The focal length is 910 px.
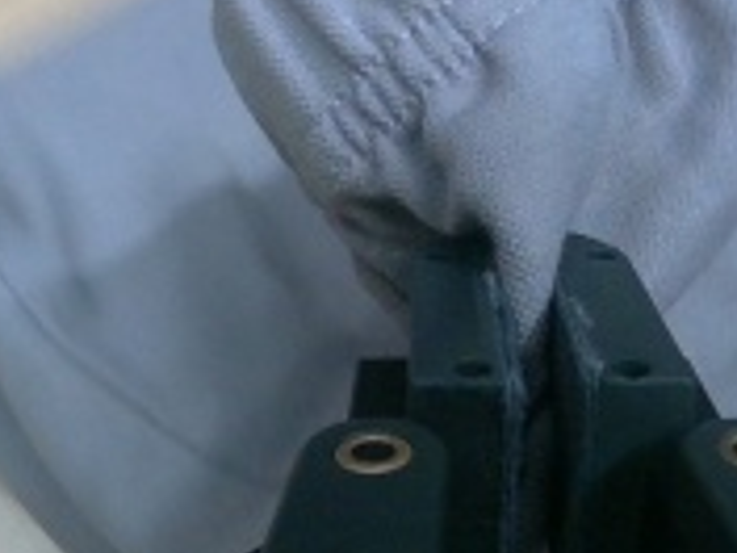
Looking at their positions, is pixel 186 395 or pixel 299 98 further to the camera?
pixel 186 395

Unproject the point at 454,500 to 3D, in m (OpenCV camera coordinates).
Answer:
(0.008, 0.020, 0.079)

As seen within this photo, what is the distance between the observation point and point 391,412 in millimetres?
84

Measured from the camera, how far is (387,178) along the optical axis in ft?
0.343

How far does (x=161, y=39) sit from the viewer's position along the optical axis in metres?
0.261

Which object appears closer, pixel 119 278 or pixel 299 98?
pixel 299 98

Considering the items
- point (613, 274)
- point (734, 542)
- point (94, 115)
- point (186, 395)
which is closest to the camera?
point (734, 542)

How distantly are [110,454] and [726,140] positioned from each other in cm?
14.2

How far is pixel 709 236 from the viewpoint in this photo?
11.7 cm

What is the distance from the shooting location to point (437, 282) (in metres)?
0.096

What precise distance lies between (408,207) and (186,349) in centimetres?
11.5

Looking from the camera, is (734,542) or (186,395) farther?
(186,395)

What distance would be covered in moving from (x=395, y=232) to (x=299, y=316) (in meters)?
0.105

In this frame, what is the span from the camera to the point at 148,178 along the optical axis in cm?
23.6

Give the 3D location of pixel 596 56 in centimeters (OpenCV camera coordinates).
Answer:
(2.7, -2.6, 10.5)

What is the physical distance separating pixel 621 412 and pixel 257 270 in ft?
0.506

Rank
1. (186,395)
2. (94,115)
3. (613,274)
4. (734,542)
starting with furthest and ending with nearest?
(94,115) → (186,395) → (613,274) → (734,542)

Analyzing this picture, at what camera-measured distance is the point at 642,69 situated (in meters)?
0.120

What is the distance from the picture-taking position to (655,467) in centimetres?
7.5

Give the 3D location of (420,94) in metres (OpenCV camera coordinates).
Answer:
(0.006, -0.020, 0.101)

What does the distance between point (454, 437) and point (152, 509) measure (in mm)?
131

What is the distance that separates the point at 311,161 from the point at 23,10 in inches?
7.67

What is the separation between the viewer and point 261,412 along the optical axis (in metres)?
0.206
